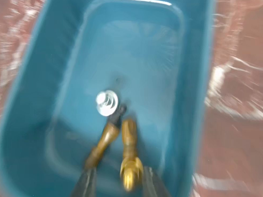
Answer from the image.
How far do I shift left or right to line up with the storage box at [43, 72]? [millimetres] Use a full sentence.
Measured left/right from the fingertips, the storage box at [43, 72] sits 82mm left.
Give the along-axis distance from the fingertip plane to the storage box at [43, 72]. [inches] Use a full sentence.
Ignoring sideways offset, the storage box at [43, 72] is ahead of the fingertips along the approach axis by 4.5in.
